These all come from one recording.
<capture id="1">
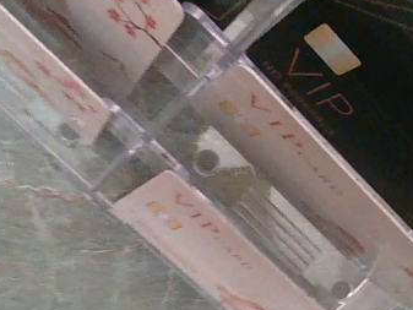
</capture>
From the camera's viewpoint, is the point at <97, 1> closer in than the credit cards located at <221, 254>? yes
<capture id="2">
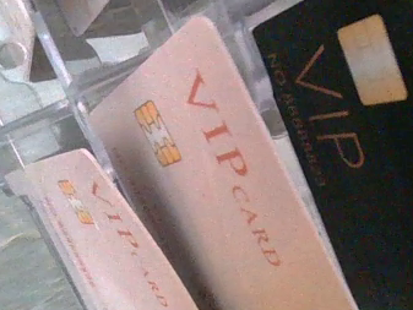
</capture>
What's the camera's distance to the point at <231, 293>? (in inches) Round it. 3
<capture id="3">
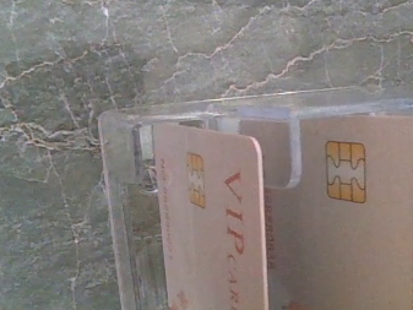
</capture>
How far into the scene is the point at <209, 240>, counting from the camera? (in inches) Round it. 4
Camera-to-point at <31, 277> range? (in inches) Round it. 5
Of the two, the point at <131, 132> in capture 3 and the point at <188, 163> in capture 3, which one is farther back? point at <131, 132> in capture 3
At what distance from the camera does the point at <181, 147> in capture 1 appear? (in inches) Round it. 7
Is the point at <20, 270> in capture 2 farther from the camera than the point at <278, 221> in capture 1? no
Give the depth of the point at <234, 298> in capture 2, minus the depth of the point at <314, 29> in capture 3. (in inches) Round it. -2
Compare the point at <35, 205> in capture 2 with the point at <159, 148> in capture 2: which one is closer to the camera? point at <159, 148> in capture 2
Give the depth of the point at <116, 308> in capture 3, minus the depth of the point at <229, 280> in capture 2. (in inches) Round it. 2
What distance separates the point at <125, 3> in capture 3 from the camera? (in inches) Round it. 5
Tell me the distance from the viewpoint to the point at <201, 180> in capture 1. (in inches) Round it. 7
